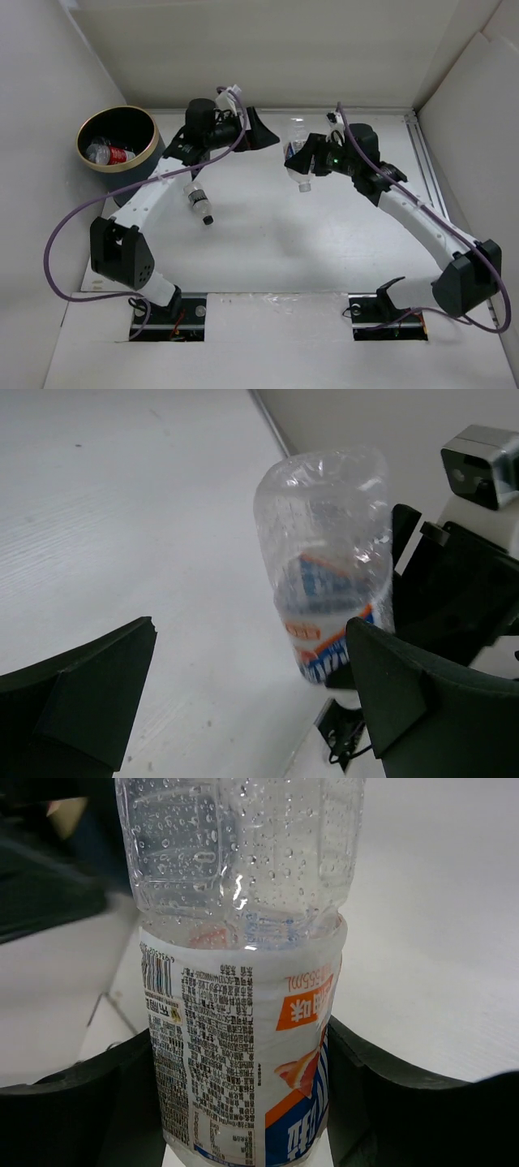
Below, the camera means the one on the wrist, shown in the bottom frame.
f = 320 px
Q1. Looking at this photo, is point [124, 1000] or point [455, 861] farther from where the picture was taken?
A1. point [124, 1000]

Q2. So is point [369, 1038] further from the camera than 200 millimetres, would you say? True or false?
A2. true

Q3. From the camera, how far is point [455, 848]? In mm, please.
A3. 332 millimetres

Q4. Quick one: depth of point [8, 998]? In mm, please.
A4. 652 millimetres

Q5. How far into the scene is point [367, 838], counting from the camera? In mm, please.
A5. 398 millimetres

